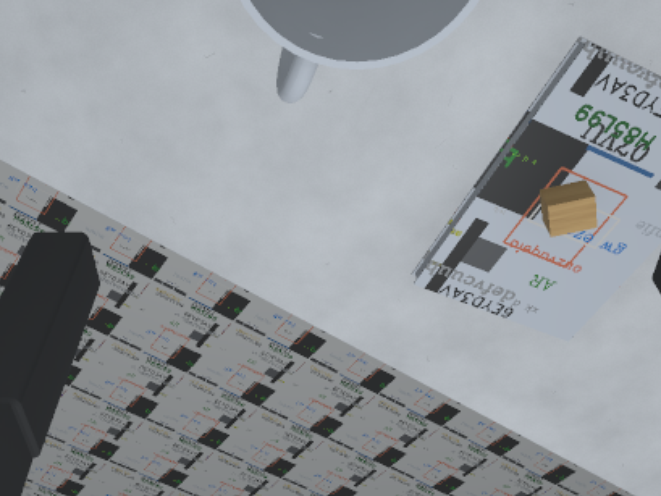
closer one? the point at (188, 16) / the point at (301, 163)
point at (188, 16)
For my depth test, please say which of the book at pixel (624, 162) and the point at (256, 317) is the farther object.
point at (256, 317)
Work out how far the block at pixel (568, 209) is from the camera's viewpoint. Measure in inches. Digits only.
15.6
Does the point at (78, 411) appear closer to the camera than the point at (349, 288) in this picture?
Nope
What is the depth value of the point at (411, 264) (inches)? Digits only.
17.8
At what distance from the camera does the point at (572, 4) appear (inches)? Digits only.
13.9
